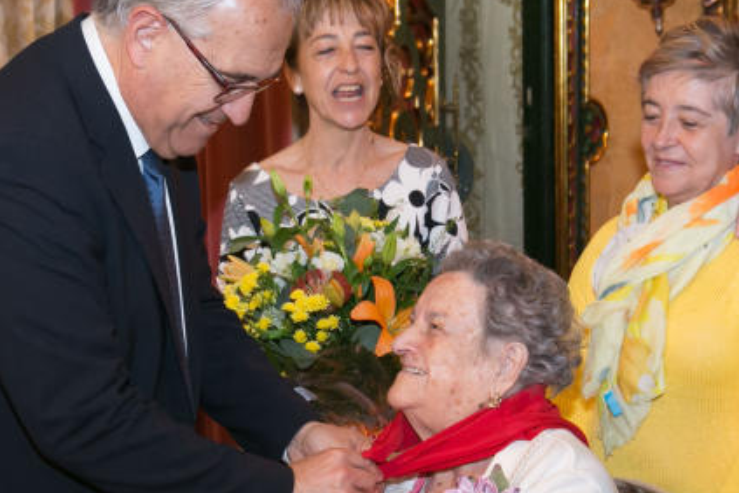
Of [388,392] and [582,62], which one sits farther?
[582,62]

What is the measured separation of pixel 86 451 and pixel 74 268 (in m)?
0.26

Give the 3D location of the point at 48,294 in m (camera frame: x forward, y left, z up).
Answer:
(1.60, 0.44, -0.07)

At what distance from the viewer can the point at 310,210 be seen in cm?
273

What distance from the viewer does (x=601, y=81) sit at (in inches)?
228

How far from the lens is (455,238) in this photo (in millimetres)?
3145

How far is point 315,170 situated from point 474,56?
11.8 feet

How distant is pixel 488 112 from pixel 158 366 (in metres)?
5.06

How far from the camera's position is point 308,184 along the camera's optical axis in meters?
2.65

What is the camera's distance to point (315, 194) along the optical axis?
3175 millimetres

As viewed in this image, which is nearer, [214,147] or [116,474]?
[116,474]

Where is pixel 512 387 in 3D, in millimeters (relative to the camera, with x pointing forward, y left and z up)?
(2052, -250, -245)

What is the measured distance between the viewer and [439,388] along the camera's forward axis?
2.05 metres

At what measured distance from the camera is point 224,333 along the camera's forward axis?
7.36 feet

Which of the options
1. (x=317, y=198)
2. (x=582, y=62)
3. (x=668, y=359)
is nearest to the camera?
(x=668, y=359)

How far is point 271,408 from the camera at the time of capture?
7.08 feet

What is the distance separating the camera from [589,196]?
5.89 meters

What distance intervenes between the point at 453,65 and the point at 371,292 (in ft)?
14.4

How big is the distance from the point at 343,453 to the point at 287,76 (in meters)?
1.71

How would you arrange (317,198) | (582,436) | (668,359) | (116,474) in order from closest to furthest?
(116,474) < (582,436) < (668,359) < (317,198)

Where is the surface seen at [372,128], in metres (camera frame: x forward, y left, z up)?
(4.21, -0.01, 0.42)

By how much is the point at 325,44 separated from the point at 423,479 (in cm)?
146

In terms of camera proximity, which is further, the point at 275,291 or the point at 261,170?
the point at 261,170
